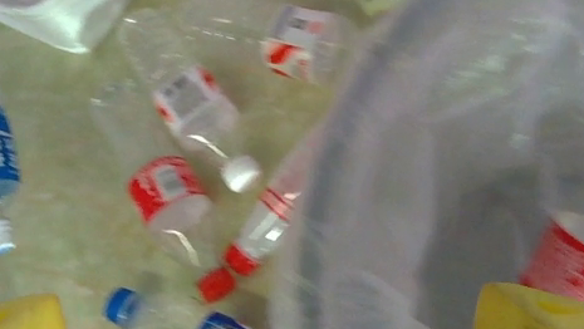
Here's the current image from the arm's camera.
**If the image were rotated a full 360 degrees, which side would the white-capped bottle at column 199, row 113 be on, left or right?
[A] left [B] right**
[A]

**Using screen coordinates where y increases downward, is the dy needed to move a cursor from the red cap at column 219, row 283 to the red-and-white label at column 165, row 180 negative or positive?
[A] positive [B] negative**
[B]

